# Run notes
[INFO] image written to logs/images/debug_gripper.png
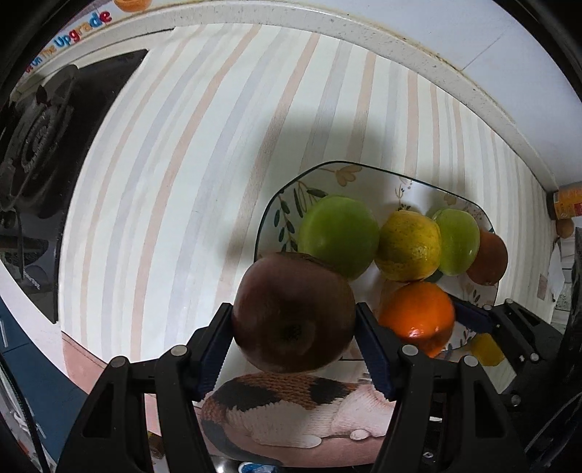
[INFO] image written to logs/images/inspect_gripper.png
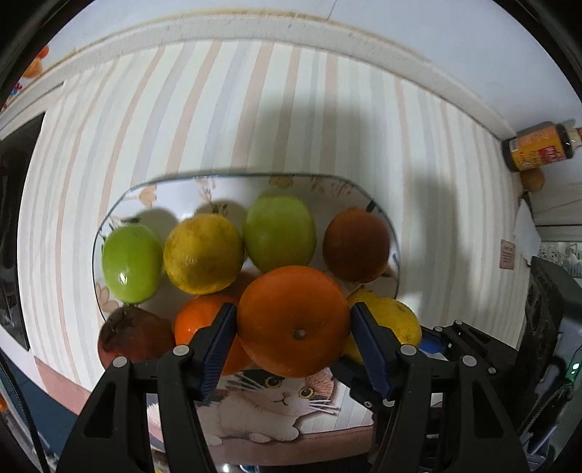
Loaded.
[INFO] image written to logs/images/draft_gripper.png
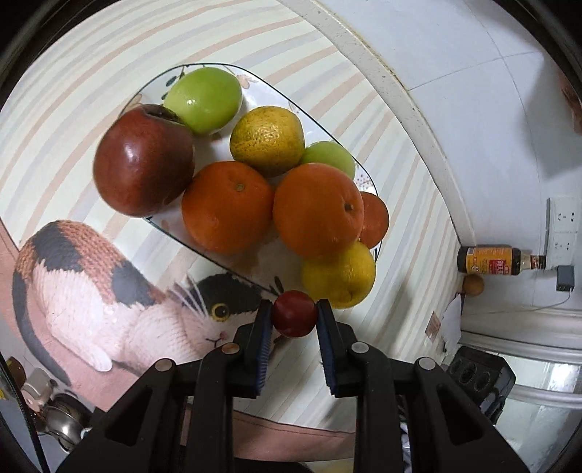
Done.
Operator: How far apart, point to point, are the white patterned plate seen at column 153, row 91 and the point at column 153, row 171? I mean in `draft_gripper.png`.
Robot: 10.6 cm
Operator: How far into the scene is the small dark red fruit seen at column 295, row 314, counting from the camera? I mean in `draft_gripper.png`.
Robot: 11.0 cm
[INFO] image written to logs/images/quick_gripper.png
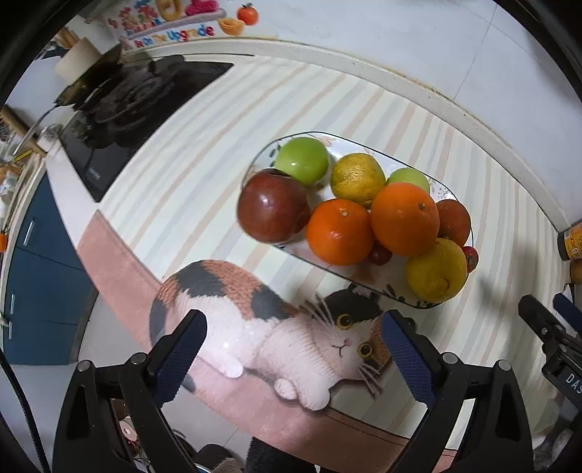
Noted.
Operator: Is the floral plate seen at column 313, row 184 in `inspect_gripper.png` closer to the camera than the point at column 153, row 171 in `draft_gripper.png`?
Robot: no
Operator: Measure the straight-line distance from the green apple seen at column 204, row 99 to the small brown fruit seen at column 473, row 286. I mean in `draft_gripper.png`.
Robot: 65.7 cm
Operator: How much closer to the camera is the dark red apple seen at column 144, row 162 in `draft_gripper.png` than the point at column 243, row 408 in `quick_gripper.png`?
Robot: 11.1 cm
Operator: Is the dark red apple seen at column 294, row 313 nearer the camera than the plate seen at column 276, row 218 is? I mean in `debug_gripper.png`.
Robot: yes
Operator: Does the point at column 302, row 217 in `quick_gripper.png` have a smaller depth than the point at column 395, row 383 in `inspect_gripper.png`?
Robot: no
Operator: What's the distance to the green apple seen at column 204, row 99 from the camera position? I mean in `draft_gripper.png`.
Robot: 11.5 cm
